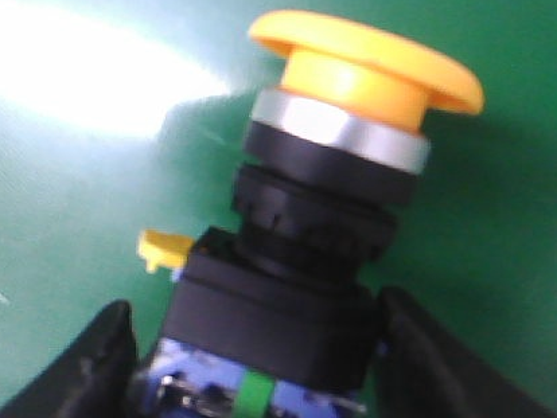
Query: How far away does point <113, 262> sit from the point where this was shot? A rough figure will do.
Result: roughly 15 cm
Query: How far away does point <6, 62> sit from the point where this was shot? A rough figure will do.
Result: roughly 15 cm
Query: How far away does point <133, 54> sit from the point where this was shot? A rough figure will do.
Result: roughly 15 cm
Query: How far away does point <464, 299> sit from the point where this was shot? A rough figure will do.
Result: roughly 16 cm
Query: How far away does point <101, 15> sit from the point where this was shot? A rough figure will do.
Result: roughly 15 cm
